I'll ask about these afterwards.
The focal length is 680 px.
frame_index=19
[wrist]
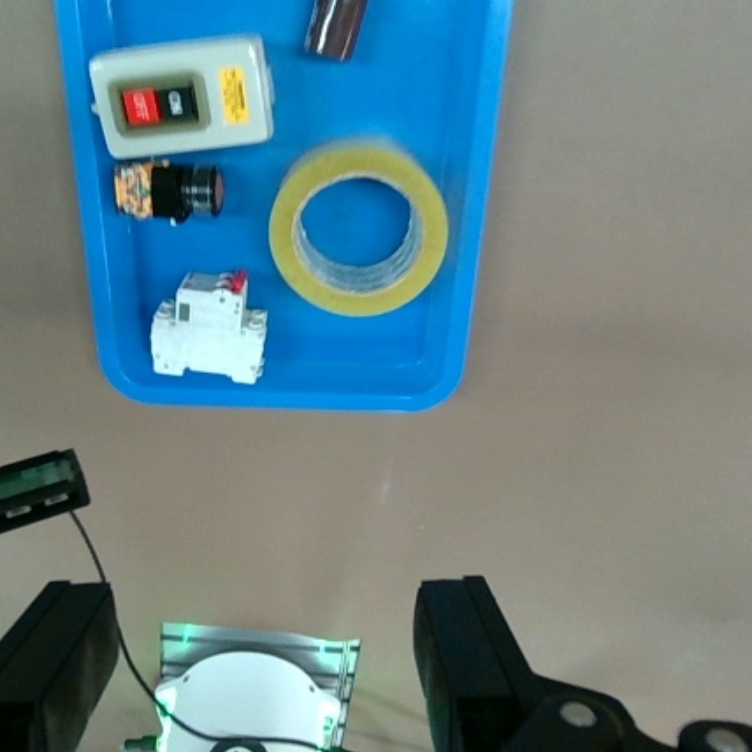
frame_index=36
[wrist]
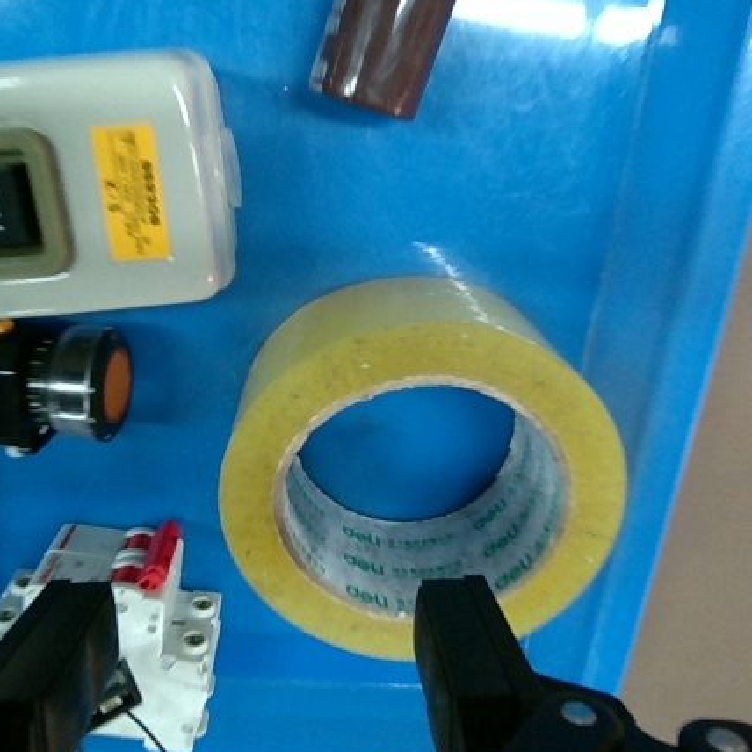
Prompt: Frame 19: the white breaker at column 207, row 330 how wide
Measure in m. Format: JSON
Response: {"estimate_m": 0.079}

